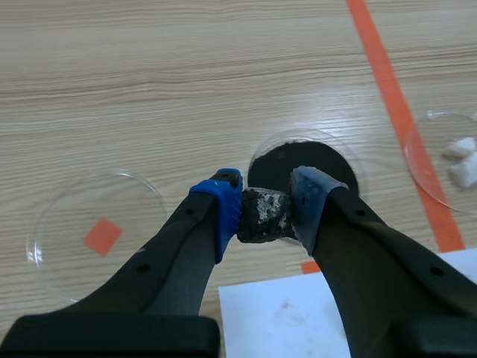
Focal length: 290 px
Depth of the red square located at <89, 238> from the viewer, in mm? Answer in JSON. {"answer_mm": 203}
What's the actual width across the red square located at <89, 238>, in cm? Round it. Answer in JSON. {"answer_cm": 2}
